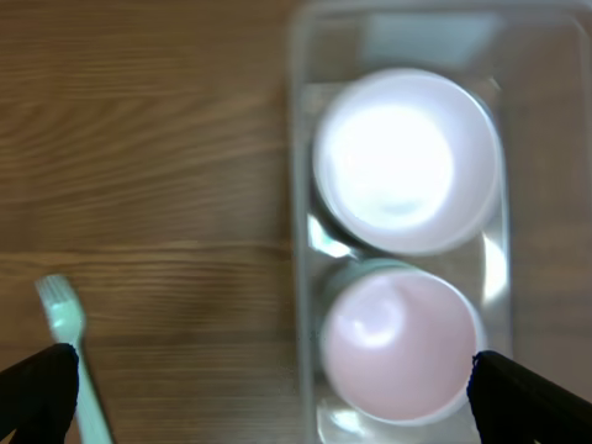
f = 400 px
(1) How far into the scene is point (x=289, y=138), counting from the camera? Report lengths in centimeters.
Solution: ~33 centimeters
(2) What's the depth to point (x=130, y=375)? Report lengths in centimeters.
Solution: ~31 centimeters
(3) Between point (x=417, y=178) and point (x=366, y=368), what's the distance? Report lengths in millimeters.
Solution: ~159 millimeters
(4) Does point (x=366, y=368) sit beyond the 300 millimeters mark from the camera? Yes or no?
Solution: no
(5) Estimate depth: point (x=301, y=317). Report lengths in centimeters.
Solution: ~32 centimeters
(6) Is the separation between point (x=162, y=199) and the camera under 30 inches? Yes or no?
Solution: yes
